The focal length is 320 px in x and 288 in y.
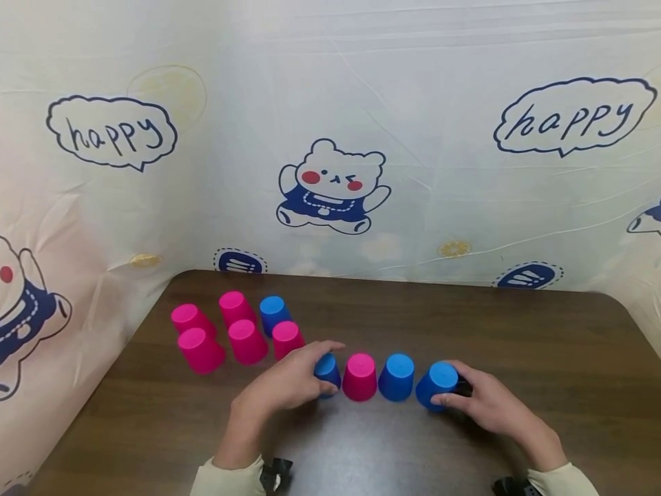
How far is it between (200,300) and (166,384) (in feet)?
0.590

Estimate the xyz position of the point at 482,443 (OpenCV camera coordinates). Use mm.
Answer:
(233, 334, 481)

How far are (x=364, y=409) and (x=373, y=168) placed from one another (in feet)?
1.404

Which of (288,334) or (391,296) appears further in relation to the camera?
(391,296)

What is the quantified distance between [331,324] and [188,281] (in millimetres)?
364

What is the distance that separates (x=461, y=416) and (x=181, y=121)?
0.644 m

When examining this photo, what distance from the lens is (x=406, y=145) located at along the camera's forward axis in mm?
456

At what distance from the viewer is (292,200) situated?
1.882 ft

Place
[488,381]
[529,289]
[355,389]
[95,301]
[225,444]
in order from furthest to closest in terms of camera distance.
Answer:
[529,289] > [95,301] > [355,389] > [488,381] > [225,444]

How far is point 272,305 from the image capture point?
1.971ft

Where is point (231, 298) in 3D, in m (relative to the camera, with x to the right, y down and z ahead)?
(-0.181, 0.103, 0.610)

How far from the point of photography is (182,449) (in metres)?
0.493

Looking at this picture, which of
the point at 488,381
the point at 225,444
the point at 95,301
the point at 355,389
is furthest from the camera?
the point at 95,301

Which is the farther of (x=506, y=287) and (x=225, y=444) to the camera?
(x=506, y=287)

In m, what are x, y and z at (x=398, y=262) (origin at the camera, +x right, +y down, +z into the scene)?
(0.146, 0.035, 0.681)

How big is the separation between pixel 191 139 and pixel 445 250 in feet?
1.600

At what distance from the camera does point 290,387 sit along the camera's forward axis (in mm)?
402

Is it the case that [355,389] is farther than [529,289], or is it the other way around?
[529,289]

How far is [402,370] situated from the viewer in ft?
1.603

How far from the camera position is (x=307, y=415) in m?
0.519

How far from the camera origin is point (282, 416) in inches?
20.60

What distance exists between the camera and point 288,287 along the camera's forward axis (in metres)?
0.747

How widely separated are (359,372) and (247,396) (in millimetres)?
166
